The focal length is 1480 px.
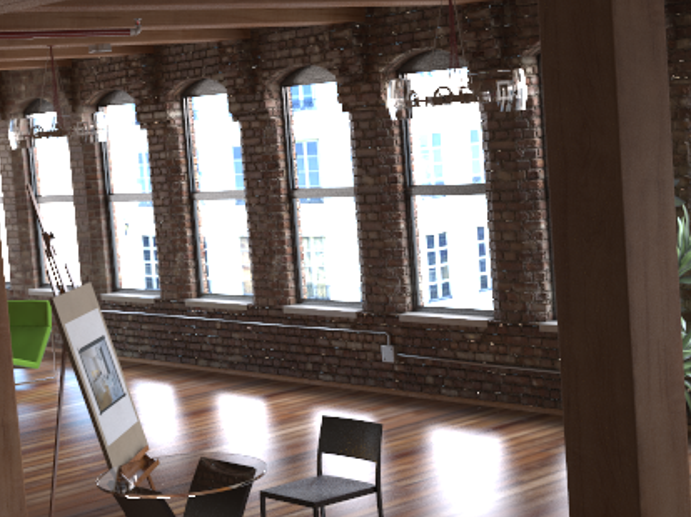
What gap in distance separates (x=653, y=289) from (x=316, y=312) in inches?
326

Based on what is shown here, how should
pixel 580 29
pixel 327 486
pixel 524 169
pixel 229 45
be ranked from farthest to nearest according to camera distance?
pixel 229 45 > pixel 524 169 > pixel 327 486 > pixel 580 29

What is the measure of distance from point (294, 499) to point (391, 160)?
618cm

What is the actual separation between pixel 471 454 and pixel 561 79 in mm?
5599

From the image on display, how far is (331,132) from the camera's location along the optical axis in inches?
512

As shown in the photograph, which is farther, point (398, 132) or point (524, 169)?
point (398, 132)

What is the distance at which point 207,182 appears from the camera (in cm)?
1433

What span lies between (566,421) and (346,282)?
801cm

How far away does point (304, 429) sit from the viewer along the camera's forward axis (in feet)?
37.2

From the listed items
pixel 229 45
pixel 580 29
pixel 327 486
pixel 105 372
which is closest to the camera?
pixel 580 29

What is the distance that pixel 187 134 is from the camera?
1443 cm

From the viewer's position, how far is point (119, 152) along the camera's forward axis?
604 inches

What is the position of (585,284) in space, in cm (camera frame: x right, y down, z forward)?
(79, 9, 496)

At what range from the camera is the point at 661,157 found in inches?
195

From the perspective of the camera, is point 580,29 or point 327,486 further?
point 327,486

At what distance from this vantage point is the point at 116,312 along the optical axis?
15349mm

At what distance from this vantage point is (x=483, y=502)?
8.92 metres

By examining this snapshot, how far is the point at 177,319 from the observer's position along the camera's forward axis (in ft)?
48.0

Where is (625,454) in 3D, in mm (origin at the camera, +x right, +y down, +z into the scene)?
(909, 641, 4927)

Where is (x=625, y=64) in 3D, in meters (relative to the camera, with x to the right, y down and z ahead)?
(0.89, -0.62, 4.81)

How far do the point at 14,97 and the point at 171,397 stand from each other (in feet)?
16.2

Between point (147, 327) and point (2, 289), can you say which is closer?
point (2, 289)

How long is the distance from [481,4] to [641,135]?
6.37 meters
